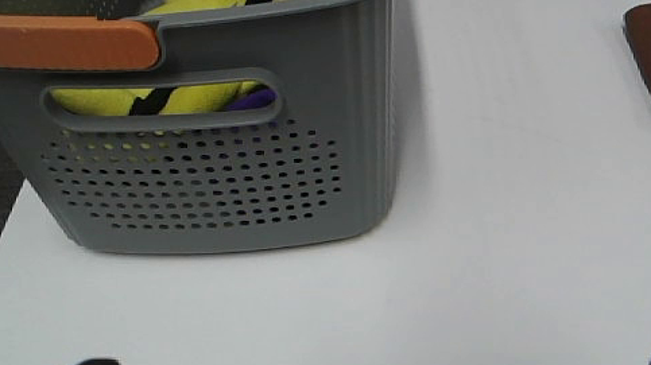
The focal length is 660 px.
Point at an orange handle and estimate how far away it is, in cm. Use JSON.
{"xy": [55, 42], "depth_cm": 29.4}
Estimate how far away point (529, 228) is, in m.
0.443
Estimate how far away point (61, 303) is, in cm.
42.1
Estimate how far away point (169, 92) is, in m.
0.385
